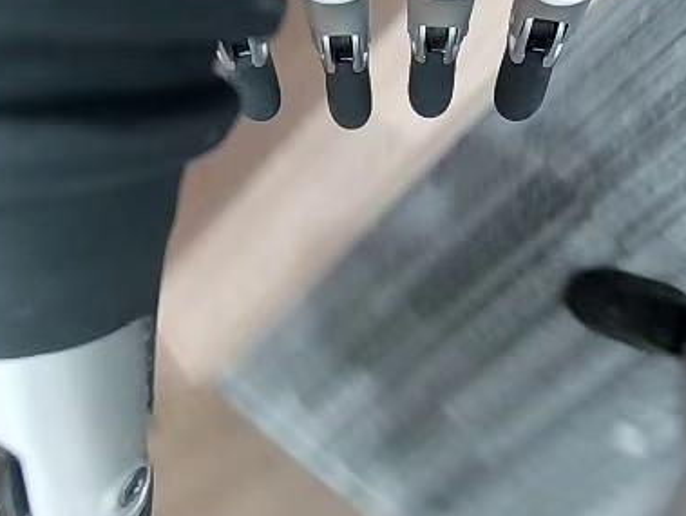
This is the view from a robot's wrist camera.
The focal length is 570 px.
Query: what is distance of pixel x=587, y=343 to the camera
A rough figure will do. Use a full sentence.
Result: Along the camera's viewing axis, pixel x=587, y=343 is 57 cm out.
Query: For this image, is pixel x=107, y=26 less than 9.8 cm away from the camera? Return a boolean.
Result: True
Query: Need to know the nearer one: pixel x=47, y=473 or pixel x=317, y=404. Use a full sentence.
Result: Of pixel x=47, y=473 and pixel x=317, y=404, the camera is closer to pixel x=47, y=473.
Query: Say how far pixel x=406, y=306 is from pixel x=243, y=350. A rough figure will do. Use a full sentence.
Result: Going straight from pixel x=406, y=306 to pixel x=243, y=350 covers 21 cm.
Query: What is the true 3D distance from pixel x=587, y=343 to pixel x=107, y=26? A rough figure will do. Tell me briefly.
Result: Straight-line distance, pixel x=587, y=343 to pixel x=107, y=26: 59 cm.
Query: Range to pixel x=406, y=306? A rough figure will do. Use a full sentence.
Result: From where the picture was taken, pixel x=406, y=306 is about 62 cm away.
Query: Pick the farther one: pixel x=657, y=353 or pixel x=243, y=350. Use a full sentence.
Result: In terms of distance to the camera, between pixel x=657, y=353 and pixel x=243, y=350 the larger belongs to pixel x=243, y=350.
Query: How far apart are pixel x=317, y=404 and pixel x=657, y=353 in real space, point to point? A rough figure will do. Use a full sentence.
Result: Pixel x=317, y=404 and pixel x=657, y=353 sit about 35 cm from each other.
